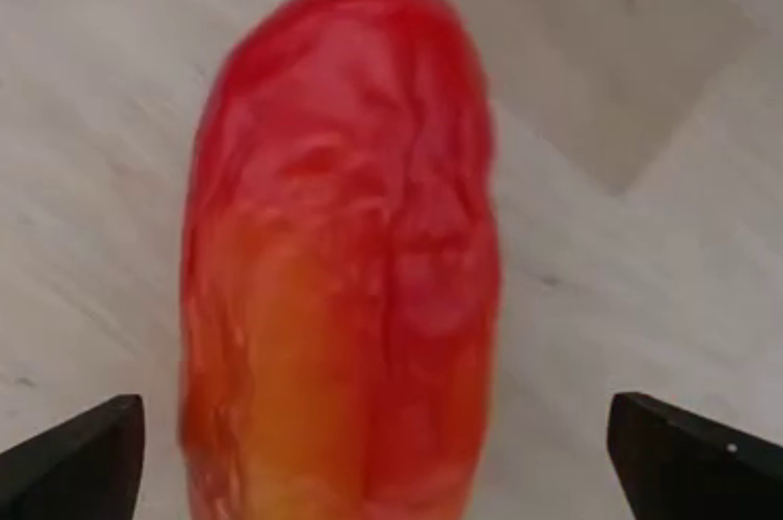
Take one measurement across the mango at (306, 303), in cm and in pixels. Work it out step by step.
Real span: about 4.9 cm
Opposite edges: (180, 303), (498, 303)
Apparent span = 498 - 180 = 318 px
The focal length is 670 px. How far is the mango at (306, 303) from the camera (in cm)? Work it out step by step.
Depth = focal length * real span / apparent span = 670 * 4.9 / 318 = 10.3 cm
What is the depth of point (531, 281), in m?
0.15
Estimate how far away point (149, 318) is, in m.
0.15
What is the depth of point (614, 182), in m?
0.15
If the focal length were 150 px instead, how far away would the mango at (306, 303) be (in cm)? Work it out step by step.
Depth = focal length * real span / apparent span = 150 * 4.9 / 318 = 2.3 cm
